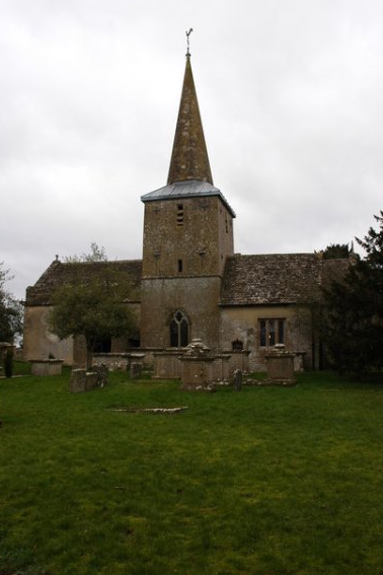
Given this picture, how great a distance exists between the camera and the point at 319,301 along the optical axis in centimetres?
2810

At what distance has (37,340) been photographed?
1349 inches

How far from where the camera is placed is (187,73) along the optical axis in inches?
1378

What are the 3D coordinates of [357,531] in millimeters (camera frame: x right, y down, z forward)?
(1857, 2738, 5721)

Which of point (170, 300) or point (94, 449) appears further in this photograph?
point (170, 300)

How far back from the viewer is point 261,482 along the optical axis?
7.44m

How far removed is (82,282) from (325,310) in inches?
577

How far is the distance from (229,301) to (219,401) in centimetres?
1551

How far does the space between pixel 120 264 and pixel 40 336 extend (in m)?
7.72

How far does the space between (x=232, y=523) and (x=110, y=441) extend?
4.29m

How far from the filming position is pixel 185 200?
31888 millimetres

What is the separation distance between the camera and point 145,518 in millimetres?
6220

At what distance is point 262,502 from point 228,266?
1056 inches

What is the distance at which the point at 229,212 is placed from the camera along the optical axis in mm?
34604

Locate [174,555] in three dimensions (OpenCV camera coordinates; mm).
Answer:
(-175, 2805, 5349)

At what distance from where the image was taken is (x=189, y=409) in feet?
45.4

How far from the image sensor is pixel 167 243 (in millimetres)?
31929

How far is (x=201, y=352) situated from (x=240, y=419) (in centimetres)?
598

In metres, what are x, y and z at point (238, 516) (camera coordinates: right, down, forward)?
(0.58, 2.80, 6.24)

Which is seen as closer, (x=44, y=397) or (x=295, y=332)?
(x=44, y=397)

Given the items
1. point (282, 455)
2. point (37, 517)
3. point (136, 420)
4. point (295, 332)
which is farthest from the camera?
point (295, 332)

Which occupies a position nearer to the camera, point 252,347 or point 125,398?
point 125,398

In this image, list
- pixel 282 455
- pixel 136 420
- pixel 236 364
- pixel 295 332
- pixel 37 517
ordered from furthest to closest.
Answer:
pixel 295 332 > pixel 236 364 > pixel 136 420 > pixel 282 455 > pixel 37 517
